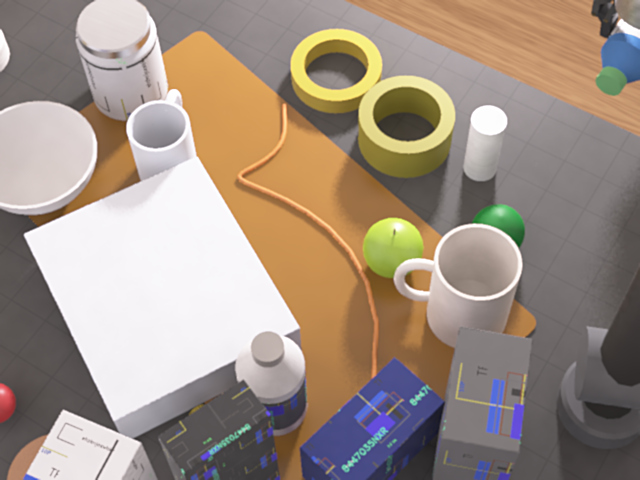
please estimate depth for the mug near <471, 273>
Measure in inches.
Roughly 45.7 inches from the viewpoint.
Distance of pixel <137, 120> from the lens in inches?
It's 47.2 inches away.
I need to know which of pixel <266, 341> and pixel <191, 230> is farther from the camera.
Pixel <191, 230> is more distant.
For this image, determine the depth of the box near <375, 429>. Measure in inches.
Estimated at 39.7 inches.
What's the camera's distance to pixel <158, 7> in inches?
54.3 inches from the camera.
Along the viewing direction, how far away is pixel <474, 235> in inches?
Pixel <474, 235> sits about 43.1 inches away.
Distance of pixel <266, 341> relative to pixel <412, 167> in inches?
About 12.9 inches, straight-line.
